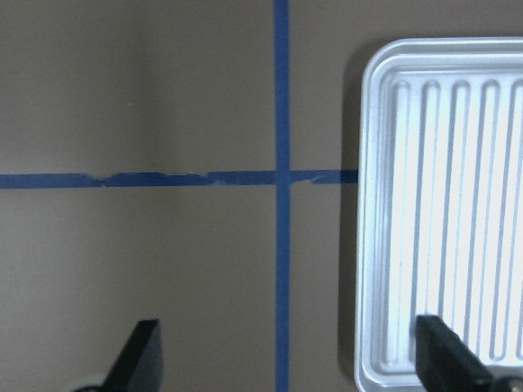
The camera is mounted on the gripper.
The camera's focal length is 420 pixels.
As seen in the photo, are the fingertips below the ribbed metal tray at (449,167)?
yes

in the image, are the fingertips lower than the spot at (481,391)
no

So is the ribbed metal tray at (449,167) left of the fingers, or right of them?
right

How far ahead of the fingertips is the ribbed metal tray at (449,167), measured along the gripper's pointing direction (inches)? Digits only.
5

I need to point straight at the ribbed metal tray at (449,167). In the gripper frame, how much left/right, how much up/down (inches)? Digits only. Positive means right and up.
5, 2

